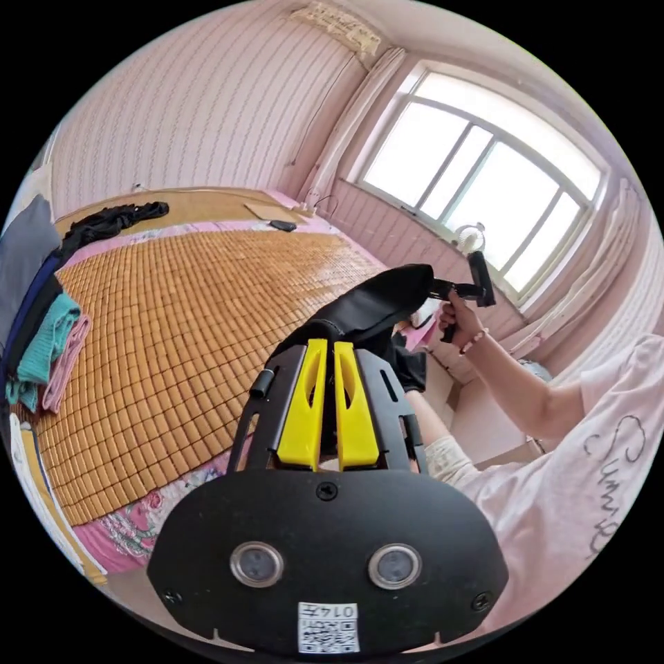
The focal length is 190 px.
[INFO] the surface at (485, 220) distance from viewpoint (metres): 1.60
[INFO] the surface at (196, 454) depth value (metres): 0.34
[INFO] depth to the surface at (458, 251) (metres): 1.79
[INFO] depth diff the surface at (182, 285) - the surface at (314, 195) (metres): -1.69
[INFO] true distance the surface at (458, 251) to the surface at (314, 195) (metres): 2.04
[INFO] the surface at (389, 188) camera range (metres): 2.17
